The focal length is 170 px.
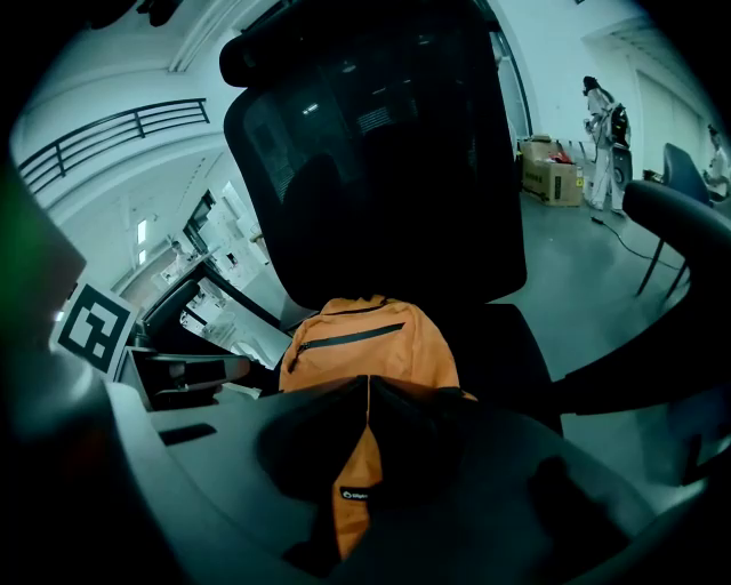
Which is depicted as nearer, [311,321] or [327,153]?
[327,153]

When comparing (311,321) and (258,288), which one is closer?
(311,321)

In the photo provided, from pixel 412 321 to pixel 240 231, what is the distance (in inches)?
150.44

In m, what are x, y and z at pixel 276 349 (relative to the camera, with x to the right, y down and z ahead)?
(-0.566, 0.348, 0.952)

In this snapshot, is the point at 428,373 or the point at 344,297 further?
the point at 344,297

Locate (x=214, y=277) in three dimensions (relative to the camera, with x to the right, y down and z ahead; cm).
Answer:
(-65.0, -6.2, 57.6)

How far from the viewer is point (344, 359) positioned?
0.24 m

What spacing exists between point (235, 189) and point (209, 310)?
209.9 cm

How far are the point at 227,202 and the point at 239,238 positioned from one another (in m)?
0.73

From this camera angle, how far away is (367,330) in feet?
0.88

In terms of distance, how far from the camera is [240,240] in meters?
2.93

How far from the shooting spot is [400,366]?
8.23 inches

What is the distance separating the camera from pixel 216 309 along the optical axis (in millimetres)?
2136

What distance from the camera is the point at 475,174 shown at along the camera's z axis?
0.17 metres

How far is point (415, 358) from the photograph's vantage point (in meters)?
0.21

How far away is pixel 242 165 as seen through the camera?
254 mm

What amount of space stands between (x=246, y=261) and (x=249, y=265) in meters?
0.12

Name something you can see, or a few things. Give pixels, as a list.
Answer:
- person (600, 113)
